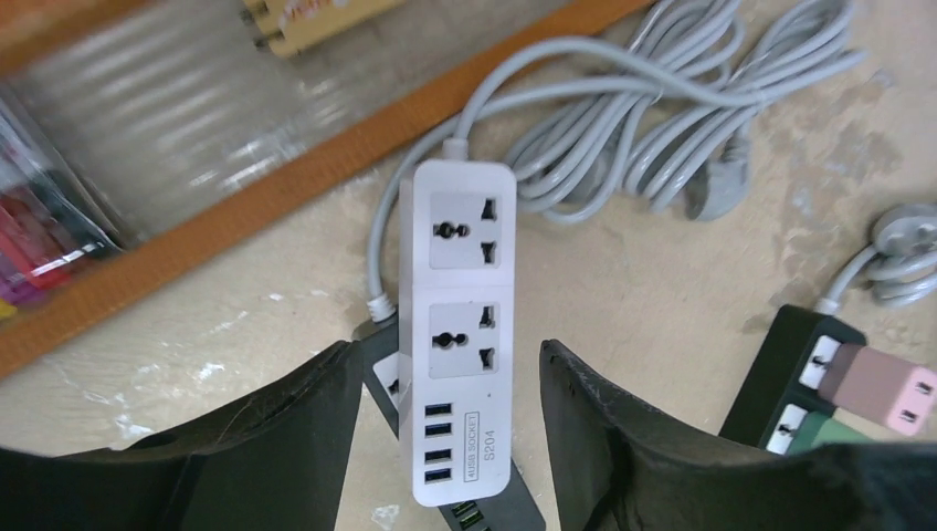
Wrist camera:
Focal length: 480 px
Q: Looking at a see-through print of this image from the printed side, is the pink plug at (878, 387) to the right or left of the white strip at (460, 254)?
A: Right.
Q: If the items were listed from top to bottom as they appear in the image, would the white strip at (460, 254) come before the pink plug at (878, 387)?
A: Yes.
Q: In a 180-degree rotated copy of this photo, is the gripper to the left of the pink plug at (878, 387)?
A: No.
